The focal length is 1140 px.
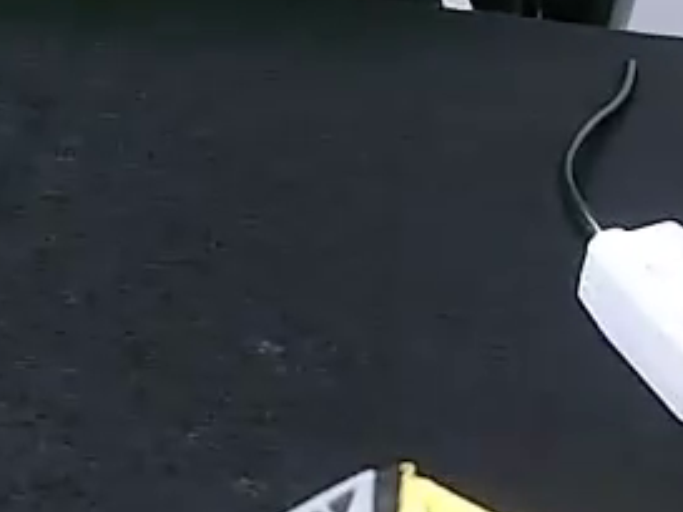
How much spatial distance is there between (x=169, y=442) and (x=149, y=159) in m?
0.098

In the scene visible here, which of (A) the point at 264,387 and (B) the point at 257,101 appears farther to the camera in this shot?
(B) the point at 257,101

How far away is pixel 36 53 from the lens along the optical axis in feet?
1.096

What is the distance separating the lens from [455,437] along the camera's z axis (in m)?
0.230

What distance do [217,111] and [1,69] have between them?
0.196 ft

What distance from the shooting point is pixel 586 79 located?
0.362 metres

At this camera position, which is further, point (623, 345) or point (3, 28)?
point (3, 28)

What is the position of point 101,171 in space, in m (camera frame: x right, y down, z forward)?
(-0.059, -0.021, 0.291)

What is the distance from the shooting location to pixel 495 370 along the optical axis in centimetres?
24.7

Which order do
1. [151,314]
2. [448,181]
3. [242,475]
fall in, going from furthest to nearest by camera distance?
[448,181] → [151,314] → [242,475]

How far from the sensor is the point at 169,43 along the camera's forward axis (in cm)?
34.8

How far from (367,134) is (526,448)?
12.0cm

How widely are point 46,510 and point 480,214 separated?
0.448ft

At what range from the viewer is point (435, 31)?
37.7 centimetres

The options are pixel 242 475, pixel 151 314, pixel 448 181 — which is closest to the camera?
pixel 242 475

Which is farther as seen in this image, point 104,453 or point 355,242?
point 355,242

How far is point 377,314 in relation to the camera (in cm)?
25.7

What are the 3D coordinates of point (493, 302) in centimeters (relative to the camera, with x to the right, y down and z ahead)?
(3.6, 1.1, 26.6)

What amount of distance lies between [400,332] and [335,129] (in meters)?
0.085

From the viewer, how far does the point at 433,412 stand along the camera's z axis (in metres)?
0.235

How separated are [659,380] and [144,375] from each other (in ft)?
0.359

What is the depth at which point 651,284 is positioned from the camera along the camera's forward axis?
0.810 feet

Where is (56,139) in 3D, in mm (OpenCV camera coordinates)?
(-72, -30, 300)
